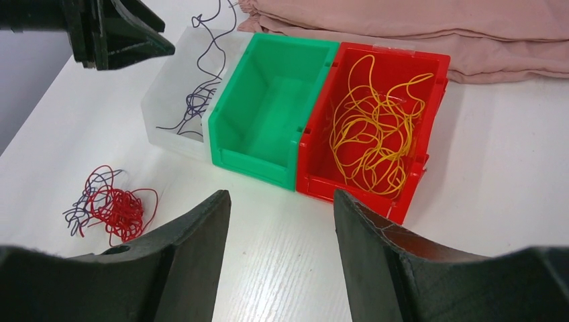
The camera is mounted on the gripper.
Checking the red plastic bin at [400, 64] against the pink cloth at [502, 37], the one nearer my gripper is the red plastic bin.
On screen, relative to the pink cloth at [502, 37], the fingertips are lower.
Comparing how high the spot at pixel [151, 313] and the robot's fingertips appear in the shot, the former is lower.
